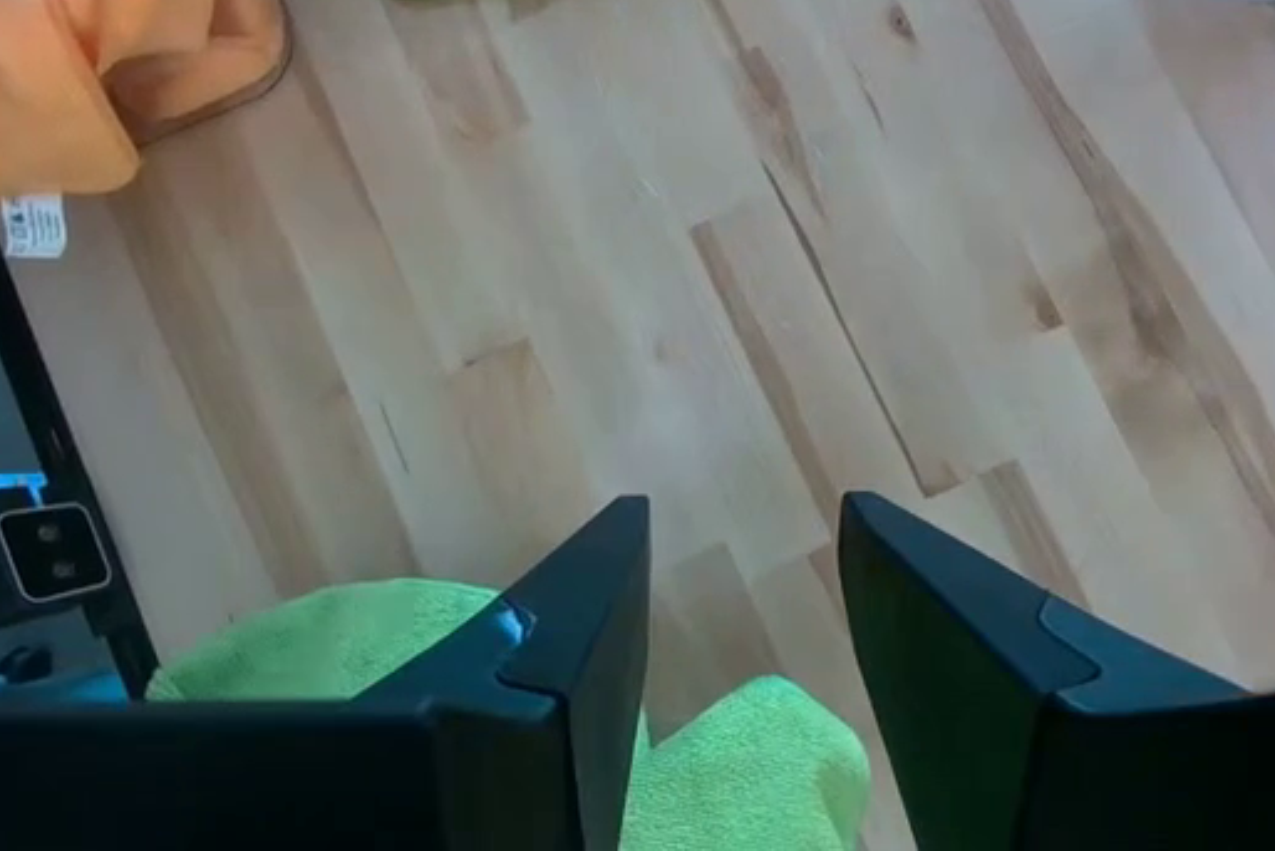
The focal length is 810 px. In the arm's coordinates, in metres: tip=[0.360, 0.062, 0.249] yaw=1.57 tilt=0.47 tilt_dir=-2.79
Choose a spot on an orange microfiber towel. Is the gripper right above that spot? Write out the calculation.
Orange microfiber towel: at (60, 48)
Where the gripper would land: (811, 485)
Offset right in the image ≈ -0.269 m
Offset up in the image ≈ 0.163 m
Image right, in the arm's axes = (cos(yaw), sin(yaw)) = (cos(1.57), sin(1.57)) = (0.001, 1.000)
Image up, in the arm's axes = (-sin(yaw), cos(yaw)) = (-1.000, 0.001)
Move = offset right × image right + offset up × image up = -0.269 × (0.001, 1.000) + 0.163 × (-1.000, 0.001) = (-0.163, -0.269) m
Target = tip + move = (0.360, 0.062) + (-0.163, -0.269) = (0.197, -0.207) m
Distance to move = √((-0.163)² + (-0.269)²) = 0.315 m
Lined up (within 0.02 m)? 0.315 ≥ 0.02, so no
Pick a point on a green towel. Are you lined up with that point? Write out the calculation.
Green towel: at (750, 780)
Where the gripper would land: (811, 485)
Offset right in the image ≈ -0.018 m
Offset up in the image ≈ -0.090 m
Image right, in the arm's axes = (cos(yaw), sin(yaw)) = (cos(1.57), sin(1.57)) = (0.001, 1.000)
Image up, in the arm's axes = (-sin(yaw), cos(yaw)) = (-1.000, 0.001)
Move = offset right × image right + offset up × image up = -0.018 × (0.001, 1.000) + (-0.090) × (-1.000, 0.001) = (0.090, -0.018) m
Target = tip + move = (0.360, 0.062) + (0.090, -0.018) = (0.450, 0.044) m
Distance to move = √(0.090² + (-0.018)²) = 0.092 m
Lined up (within 0.02 m)? 0.092 ≥ 0.02, so no
